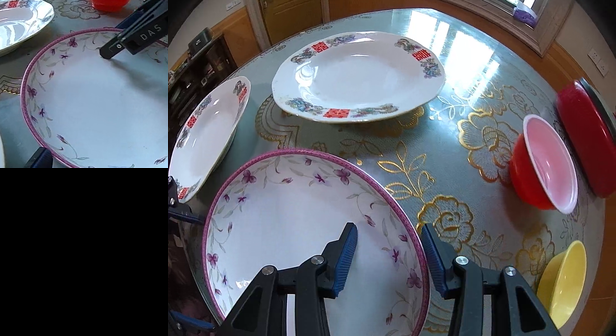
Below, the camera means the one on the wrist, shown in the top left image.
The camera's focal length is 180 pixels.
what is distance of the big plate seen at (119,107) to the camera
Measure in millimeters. about 182 millimetres
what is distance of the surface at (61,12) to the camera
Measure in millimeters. about 363 millimetres
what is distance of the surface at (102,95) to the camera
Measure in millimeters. about 192 millimetres
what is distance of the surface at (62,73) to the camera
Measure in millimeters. about 206 millimetres
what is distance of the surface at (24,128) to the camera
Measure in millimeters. about 170 millimetres
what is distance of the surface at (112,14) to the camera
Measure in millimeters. about 361 millimetres
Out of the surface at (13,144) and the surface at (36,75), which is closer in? the surface at (13,144)
